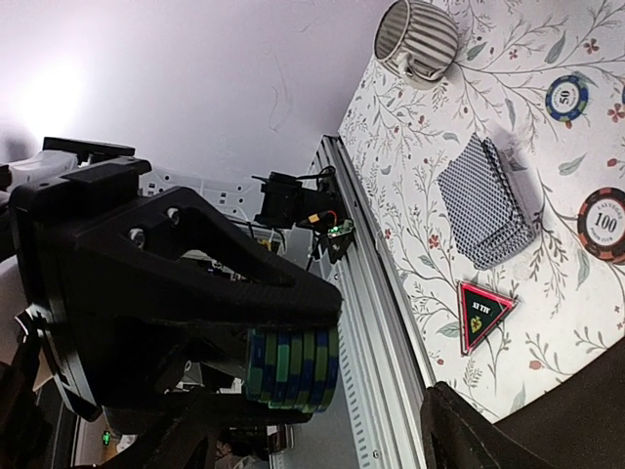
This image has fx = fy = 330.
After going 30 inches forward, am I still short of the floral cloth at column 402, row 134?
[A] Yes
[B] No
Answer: B
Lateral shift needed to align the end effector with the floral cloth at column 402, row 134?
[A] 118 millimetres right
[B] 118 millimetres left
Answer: A
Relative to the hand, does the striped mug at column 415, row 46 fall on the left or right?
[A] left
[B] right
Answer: B
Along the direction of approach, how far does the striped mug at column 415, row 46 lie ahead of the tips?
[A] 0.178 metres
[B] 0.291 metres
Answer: B
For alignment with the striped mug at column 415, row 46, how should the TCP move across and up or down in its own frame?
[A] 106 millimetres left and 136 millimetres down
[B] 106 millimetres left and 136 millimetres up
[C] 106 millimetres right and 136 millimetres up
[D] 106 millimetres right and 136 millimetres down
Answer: C
